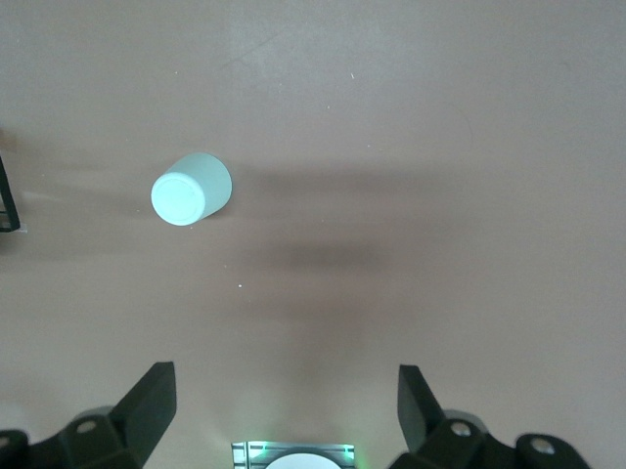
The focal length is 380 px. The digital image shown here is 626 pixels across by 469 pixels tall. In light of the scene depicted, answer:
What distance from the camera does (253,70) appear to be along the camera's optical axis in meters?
0.421

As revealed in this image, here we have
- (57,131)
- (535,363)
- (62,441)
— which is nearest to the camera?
(62,441)

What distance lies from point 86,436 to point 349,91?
0.404m

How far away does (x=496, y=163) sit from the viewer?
45.1 cm

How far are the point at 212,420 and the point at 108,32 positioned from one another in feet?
1.803

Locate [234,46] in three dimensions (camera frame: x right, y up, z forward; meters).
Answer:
(-0.089, 0.208, 0.413)

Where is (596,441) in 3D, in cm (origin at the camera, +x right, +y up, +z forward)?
(44.4, -32.5, 59.4)

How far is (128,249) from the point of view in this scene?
1.632ft

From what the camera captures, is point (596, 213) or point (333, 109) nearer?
point (333, 109)

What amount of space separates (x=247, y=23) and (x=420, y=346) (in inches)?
18.36

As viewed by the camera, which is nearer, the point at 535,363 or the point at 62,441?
the point at 62,441

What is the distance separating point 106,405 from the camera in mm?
587

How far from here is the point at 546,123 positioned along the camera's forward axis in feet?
1.427

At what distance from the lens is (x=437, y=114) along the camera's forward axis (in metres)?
0.434

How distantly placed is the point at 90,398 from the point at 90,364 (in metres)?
0.064

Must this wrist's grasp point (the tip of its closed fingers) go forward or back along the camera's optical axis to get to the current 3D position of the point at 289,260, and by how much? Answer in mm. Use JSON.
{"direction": "forward", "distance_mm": 335}

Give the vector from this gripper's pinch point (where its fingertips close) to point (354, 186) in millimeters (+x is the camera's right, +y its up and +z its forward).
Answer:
(59, 121, 300)

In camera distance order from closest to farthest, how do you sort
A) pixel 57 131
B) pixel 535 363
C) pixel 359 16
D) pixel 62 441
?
pixel 62 441 → pixel 359 16 → pixel 57 131 → pixel 535 363

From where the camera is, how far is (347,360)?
0.550m

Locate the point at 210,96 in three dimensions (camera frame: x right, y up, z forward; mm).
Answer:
(-120, 160, 431)

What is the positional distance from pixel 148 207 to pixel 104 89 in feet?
0.472

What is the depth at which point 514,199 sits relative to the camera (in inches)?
18.34

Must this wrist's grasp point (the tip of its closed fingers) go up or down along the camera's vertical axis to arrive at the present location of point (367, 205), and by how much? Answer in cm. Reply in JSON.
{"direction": "up", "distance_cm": 9.8}

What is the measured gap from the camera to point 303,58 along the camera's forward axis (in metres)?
0.416

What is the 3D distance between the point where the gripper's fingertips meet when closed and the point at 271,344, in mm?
395

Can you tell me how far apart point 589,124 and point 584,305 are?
24.4 cm

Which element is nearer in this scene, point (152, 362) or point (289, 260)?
point (289, 260)
